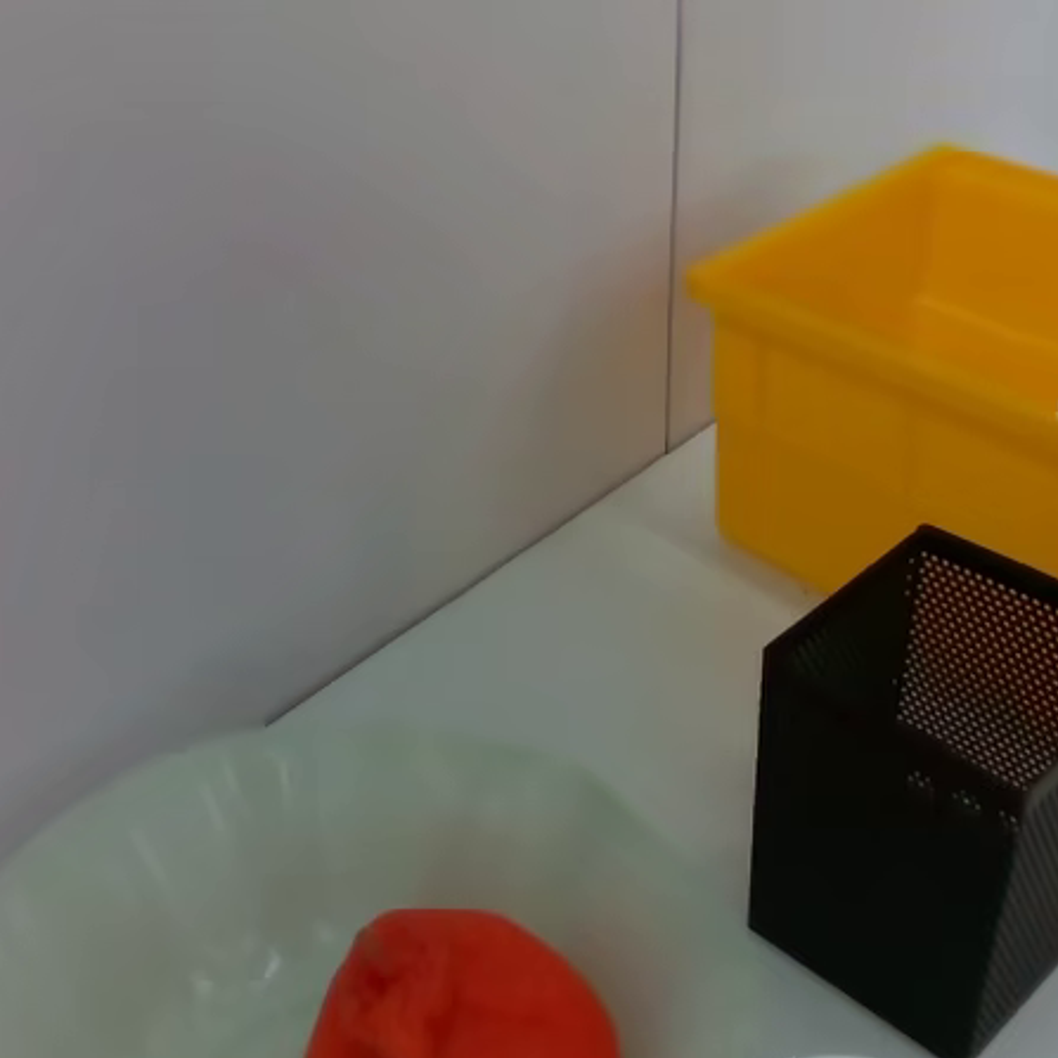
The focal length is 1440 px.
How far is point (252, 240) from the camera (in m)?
0.424
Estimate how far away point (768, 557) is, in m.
0.555
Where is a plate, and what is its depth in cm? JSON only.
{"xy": [133, 947], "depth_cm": 41.5}
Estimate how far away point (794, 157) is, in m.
0.599
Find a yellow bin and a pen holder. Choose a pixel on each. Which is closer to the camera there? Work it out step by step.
Yellow bin: pixel (914, 403), depth ≈ 45.2 cm
Pen holder: pixel (950, 791), depth ≈ 33.6 cm
Depths: 33.6 < 45.2
Closer: pen holder
